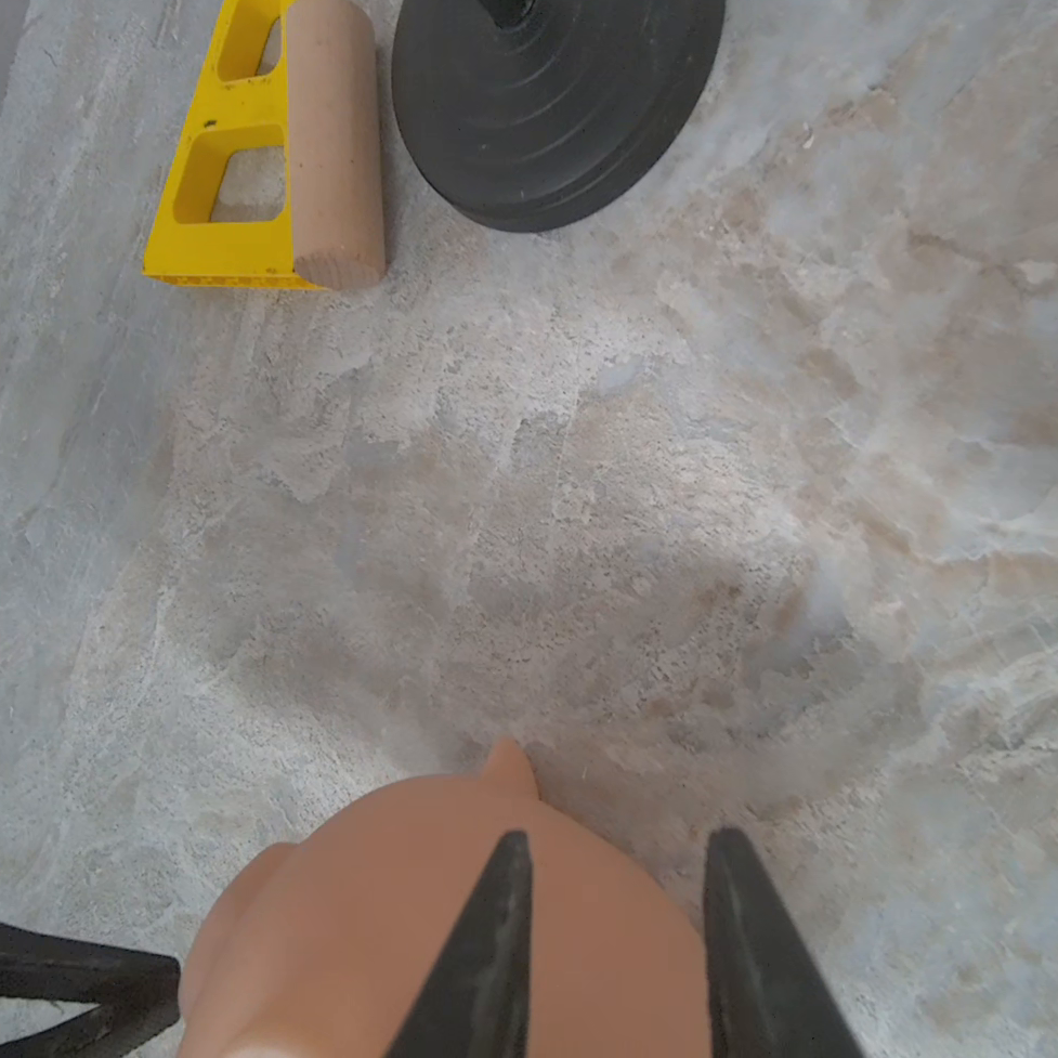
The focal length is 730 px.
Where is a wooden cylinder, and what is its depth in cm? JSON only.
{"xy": [329, 44], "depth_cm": 25.8}
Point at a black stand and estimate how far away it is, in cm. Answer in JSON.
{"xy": [560, 17], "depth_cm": 22.3}
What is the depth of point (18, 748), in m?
0.343
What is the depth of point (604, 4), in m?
0.218
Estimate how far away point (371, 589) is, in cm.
25.6
